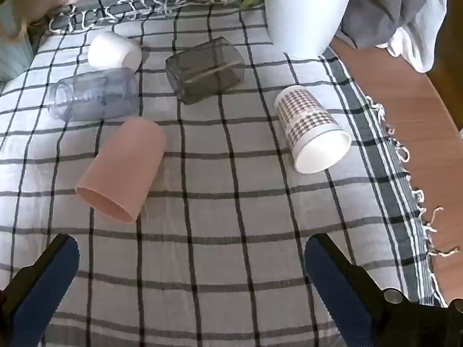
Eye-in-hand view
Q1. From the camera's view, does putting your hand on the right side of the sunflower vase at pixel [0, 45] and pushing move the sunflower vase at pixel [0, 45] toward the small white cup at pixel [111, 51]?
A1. no

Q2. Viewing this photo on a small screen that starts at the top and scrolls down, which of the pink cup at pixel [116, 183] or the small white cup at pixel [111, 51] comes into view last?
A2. the pink cup

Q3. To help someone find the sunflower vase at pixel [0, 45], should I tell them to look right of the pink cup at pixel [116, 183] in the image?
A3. no

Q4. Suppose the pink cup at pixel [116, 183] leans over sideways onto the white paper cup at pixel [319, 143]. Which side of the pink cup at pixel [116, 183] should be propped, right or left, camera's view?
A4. right

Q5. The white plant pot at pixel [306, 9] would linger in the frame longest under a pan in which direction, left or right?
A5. right

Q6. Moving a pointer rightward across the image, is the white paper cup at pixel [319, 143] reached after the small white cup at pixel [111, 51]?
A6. yes

